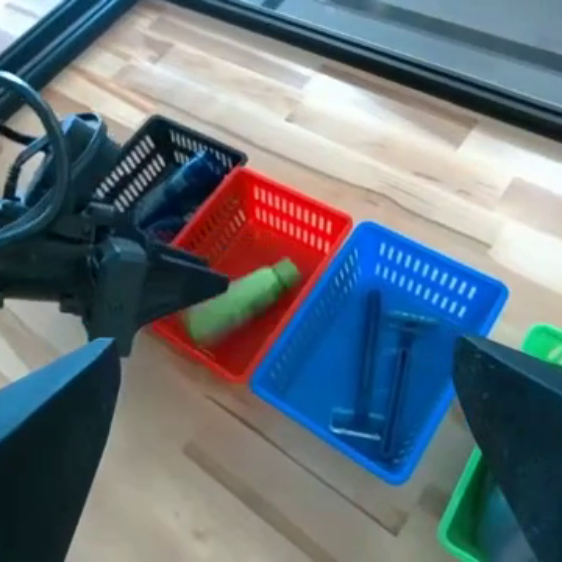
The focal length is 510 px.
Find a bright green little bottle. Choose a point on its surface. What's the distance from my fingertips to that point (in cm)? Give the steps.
Where the fingertips would meet: at (301, 368), depth ~ 10.9 cm
Bright green little bottle: at (241, 302), depth ~ 37.6 cm
Ahead = object depth - fingertip depth = 37.6 - 10.9 = 26.7 cm
Right of the fingertips ~ -1.9 cm
Down from the fingertips ~ -0.4 cm
Distance = sqrt(ahead**2 + right**2 + down**2) = sqrt(26.7**2 + (-1.9)**2 + (-0.4)**2) = 26.8 cm
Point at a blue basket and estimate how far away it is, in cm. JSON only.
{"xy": [409, 352], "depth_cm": 38.1}
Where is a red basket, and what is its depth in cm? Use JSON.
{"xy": [292, 211], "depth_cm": 41.7}
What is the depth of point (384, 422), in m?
0.358
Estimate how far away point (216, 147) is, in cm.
44.2
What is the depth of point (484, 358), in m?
0.095
